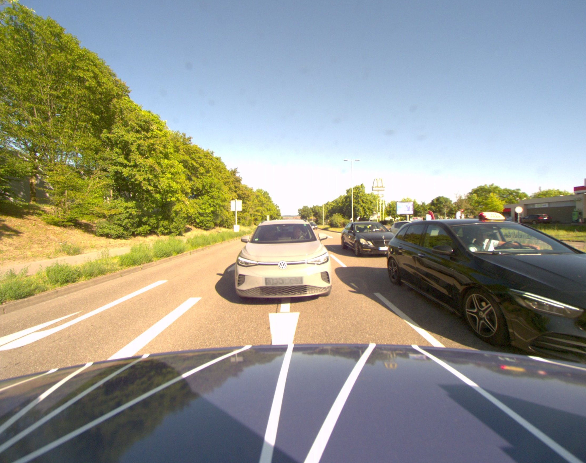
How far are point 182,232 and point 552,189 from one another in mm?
93629

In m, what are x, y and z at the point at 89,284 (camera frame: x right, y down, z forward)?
(-5.58, 1.44, 6.61)

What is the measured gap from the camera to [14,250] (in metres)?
9.49

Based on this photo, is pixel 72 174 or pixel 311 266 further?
pixel 72 174

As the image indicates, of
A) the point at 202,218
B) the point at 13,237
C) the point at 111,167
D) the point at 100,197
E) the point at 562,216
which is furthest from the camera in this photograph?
the point at 562,216

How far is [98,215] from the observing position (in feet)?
54.5

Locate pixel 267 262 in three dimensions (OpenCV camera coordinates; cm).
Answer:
(-46, 57, 444)

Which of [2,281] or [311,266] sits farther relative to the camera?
[2,281]

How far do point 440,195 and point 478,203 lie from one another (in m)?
10.6

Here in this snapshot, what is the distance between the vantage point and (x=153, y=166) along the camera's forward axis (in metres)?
14.3

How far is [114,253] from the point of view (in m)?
12.0

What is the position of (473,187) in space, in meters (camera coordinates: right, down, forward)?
(49.18, -11.99, 65.54)

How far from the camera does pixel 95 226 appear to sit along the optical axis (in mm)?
15529

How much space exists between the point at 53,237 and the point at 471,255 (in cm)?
1685

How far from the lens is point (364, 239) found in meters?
10.0

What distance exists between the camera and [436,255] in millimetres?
4331

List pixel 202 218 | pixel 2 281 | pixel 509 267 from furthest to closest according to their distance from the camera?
pixel 202 218 > pixel 2 281 > pixel 509 267

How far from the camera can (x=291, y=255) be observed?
463 centimetres

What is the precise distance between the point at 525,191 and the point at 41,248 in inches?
3488

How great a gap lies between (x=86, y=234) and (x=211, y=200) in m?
15.5

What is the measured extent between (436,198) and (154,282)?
71904 mm

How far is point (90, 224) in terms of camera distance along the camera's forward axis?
1314 cm

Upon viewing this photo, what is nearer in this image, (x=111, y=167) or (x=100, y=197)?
(x=111, y=167)
